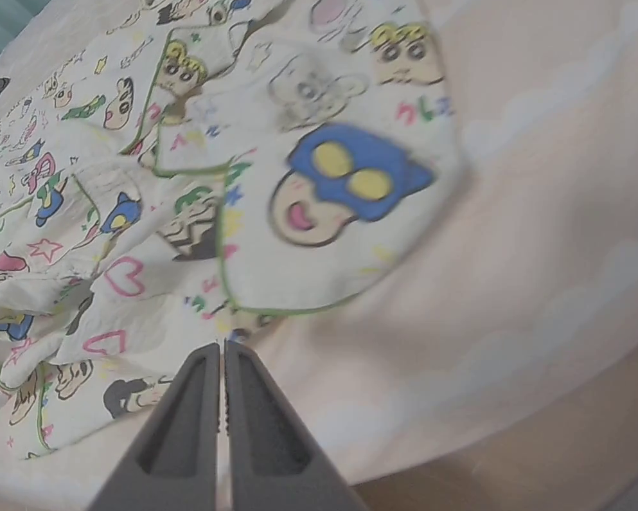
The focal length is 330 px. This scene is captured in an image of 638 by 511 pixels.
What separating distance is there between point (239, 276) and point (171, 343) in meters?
0.055

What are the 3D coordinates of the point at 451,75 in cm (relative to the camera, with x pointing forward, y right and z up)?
(14.6, 6.8, 8.0)

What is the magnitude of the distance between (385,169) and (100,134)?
0.683 feet

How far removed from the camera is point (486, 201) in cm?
12.8

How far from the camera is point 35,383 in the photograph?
0.159m

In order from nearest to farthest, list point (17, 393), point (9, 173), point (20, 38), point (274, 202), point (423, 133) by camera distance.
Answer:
1. point (274, 202)
2. point (423, 133)
3. point (17, 393)
4. point (9, 173)
5. point (20, 38)

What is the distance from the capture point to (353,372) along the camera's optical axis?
0.128 metres

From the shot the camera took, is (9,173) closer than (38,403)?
No

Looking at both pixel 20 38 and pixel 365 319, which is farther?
pixel 20 38

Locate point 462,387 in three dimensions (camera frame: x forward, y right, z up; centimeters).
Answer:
(11.9, 5.2, -4.7)

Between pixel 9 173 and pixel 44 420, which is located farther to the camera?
pixel 9 173

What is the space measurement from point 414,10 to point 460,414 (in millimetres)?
185

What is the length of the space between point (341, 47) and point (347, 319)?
0.465ft

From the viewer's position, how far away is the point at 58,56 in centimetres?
34.9

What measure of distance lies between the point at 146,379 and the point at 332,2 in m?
0.241

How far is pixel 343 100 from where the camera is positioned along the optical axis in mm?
150

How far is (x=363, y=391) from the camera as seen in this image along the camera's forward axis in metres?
0.126

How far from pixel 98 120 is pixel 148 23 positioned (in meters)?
0.133

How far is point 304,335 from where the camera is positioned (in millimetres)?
135

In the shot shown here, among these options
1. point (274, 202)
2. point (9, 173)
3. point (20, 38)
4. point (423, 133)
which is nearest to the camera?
point (274, 202)

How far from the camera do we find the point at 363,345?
0.129 metres

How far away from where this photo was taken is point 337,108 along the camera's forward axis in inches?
5.83

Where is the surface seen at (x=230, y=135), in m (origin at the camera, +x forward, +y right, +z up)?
(0.143, -0.039, 0.055)
